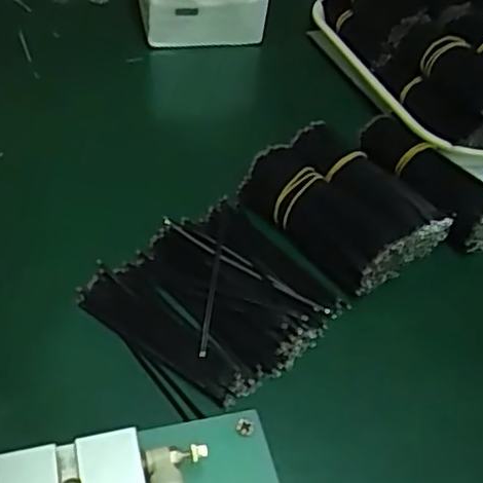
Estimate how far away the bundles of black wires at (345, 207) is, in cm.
38.4
